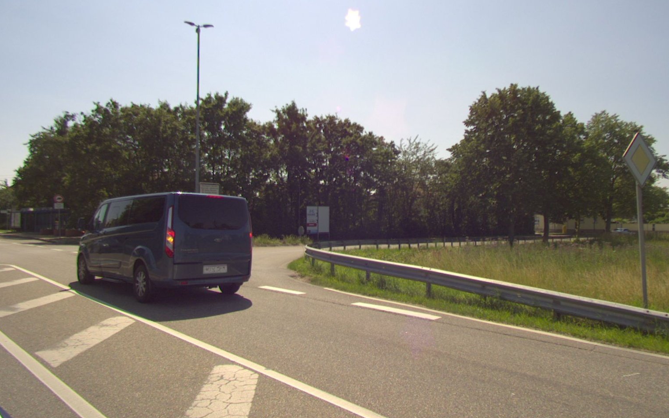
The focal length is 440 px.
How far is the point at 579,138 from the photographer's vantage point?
136ft

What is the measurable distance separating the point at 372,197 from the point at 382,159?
4.16m

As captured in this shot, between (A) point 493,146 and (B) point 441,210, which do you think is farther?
(B) point 441,210

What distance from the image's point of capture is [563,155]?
142 ft

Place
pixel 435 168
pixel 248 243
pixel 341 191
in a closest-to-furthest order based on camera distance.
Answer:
pixel 248 243 → pixel 341 191 → pixel 435 168

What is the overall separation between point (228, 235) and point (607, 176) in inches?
1676

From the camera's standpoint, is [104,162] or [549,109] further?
[549,109]

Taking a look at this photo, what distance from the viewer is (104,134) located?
33.3m

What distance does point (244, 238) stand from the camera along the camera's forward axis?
7147 mm

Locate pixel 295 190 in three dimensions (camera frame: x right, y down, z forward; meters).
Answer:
(-3.58, -1.64, 41.15)

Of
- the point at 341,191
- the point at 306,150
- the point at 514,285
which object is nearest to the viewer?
the point at 514,285

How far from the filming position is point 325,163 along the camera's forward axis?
43763mm

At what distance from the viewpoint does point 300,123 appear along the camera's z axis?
40.7m

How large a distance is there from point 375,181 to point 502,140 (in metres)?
16.4

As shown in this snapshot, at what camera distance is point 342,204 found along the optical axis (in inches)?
1759

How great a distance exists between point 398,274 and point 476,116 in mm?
32480

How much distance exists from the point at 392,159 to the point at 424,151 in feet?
31.4

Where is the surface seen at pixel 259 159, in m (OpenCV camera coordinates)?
(-7.27, -4.63, 42.63)

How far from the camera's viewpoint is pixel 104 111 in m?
35.4

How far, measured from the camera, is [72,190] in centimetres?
4241

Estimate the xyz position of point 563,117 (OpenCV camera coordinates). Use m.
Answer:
(22.93, -8.93, 43.10)

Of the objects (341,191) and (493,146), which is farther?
(341,191)

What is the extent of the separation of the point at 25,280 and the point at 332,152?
105ft
